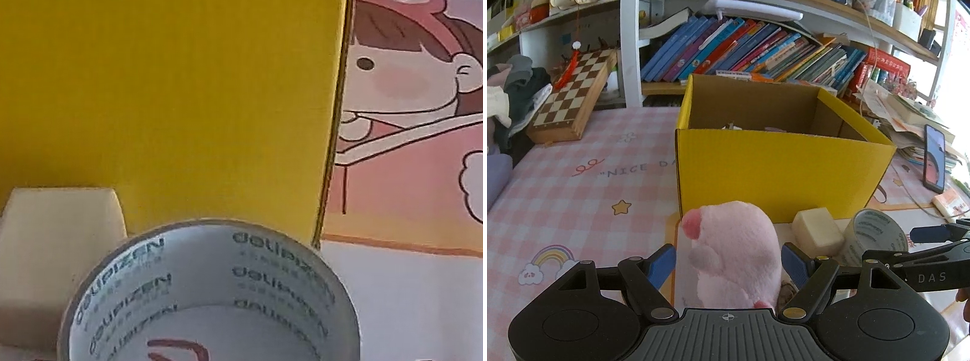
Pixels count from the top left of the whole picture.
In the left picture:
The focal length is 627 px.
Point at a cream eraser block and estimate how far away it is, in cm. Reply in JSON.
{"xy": [53, 267], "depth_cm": 19.7}
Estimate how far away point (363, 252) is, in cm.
23.3
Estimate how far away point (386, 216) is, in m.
0.24
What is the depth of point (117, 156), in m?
0.20
